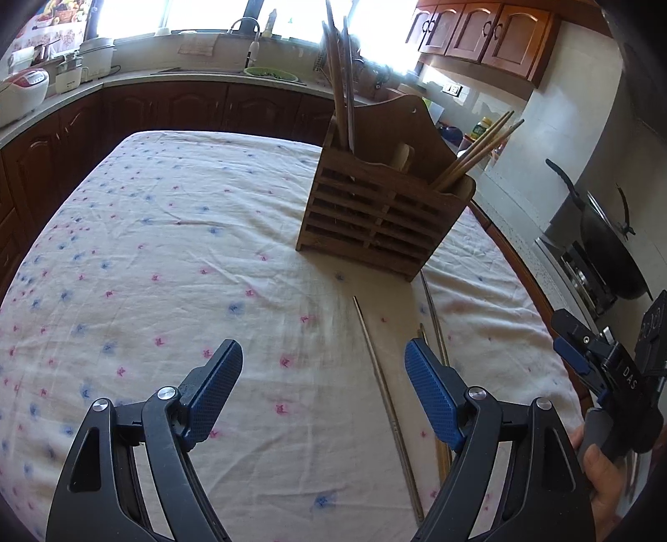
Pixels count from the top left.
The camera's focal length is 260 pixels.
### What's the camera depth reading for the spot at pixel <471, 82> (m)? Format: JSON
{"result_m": 1.021}

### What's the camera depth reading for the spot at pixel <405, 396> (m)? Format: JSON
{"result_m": 0.188}

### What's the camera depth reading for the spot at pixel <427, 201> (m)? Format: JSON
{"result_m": 0.216}

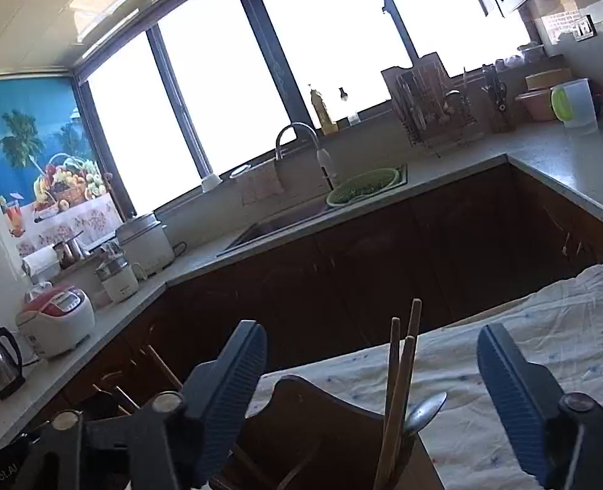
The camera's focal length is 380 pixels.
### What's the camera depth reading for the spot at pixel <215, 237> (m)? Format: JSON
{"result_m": 2.070}

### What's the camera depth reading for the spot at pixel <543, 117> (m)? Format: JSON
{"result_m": 1.220}

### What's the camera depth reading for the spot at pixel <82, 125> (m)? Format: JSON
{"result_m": 2.150}

